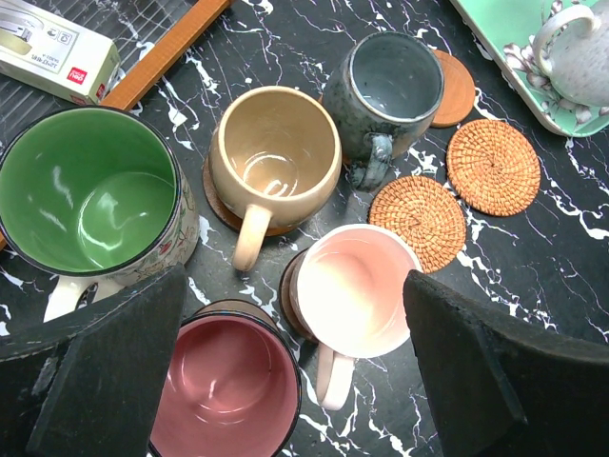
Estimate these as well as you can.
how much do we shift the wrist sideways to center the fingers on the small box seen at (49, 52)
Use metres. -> 0.204 m to the left
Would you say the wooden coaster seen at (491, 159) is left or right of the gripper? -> Right
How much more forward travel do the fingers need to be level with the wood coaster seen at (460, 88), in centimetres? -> About 29.4 cm
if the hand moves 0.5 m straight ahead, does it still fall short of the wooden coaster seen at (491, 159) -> Nope
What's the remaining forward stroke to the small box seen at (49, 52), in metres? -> About 0.224 m
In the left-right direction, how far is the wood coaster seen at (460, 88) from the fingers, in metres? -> 0.174 m to the right
